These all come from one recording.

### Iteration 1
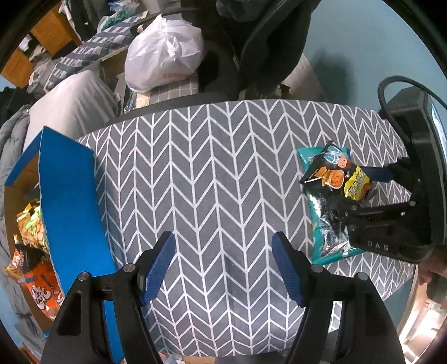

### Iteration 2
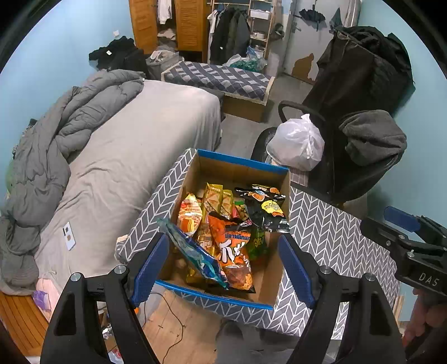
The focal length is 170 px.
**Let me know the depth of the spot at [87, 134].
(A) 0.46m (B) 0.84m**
B

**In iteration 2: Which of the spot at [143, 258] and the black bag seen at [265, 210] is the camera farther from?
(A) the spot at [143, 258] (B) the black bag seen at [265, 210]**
B

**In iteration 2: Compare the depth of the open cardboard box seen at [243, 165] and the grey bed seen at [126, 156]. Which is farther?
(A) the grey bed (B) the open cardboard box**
A

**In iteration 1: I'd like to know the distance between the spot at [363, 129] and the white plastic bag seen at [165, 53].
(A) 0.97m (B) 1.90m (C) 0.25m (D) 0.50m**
D

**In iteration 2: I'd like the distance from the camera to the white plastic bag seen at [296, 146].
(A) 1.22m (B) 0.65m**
B

